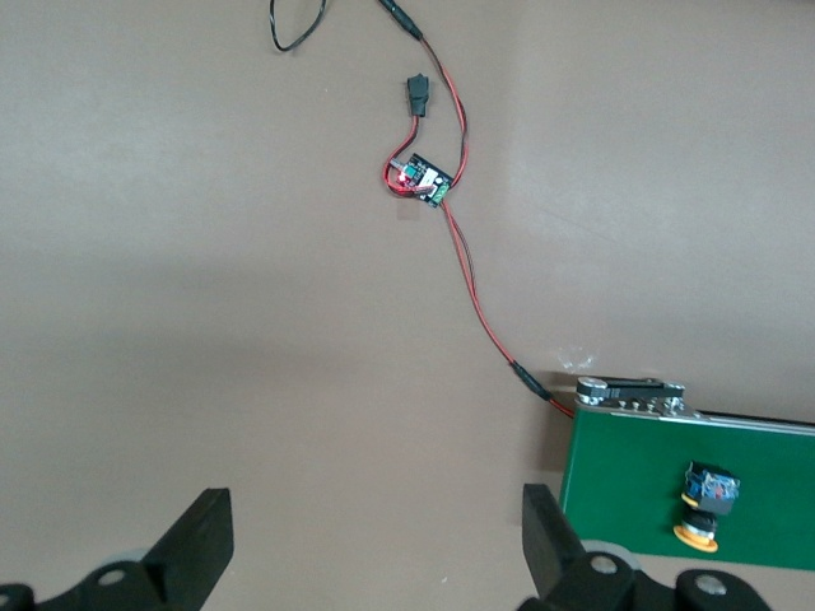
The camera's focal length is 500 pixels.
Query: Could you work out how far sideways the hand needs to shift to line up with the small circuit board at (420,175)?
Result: Right by 1.9cm.
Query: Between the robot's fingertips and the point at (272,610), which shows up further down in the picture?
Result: The point at (272,610).
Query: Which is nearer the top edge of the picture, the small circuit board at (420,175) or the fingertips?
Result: The small circuit board at (420,175).
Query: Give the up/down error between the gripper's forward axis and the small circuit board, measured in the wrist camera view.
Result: Up by 17.0cm.
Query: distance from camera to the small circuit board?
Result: 50.0cm.
